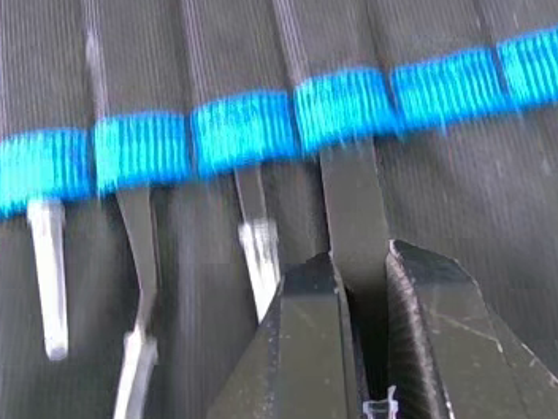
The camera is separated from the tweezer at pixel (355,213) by 10 cm.
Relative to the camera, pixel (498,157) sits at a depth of 11 cm.
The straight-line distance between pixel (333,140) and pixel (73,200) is 5 cm.
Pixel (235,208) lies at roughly 11 cm from the camera.
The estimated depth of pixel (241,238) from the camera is 11 cm.
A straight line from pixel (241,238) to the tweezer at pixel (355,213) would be 2 cm long.
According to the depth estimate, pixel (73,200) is 11 cm from the camera.
